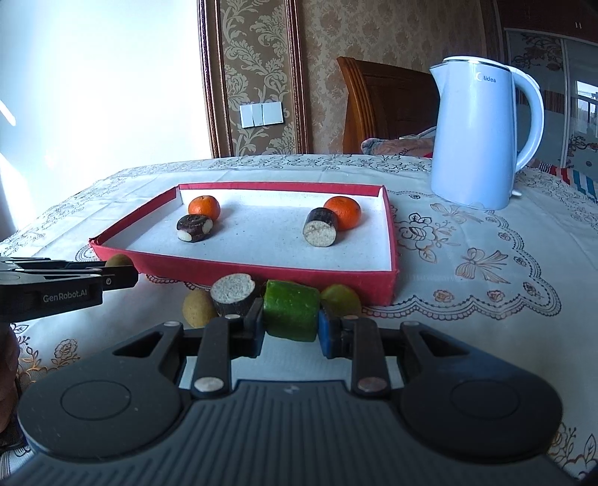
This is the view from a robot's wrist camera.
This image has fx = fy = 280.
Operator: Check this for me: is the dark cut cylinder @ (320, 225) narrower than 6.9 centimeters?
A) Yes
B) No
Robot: A
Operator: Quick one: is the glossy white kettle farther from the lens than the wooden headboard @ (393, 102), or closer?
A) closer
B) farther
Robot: A
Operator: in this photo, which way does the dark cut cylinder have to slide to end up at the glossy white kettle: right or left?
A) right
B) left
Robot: A
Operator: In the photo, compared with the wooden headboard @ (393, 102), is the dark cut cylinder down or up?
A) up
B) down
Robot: B
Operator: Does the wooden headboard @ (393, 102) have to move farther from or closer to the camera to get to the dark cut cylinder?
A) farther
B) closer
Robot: B
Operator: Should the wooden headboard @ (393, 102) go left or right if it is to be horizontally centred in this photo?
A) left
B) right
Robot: A
